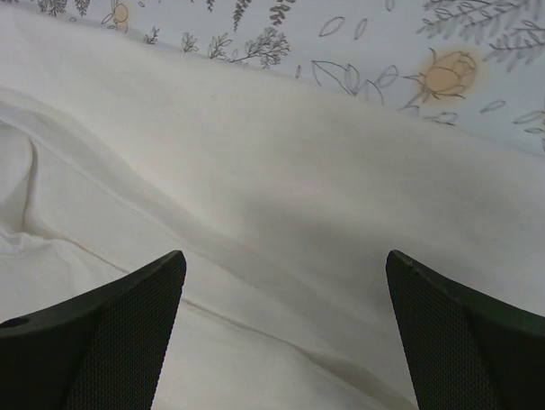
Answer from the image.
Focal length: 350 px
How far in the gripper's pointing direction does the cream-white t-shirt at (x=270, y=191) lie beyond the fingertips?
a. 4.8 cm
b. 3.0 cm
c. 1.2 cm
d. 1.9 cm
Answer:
a
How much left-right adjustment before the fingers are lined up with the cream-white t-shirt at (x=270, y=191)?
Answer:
left 0.8 cm
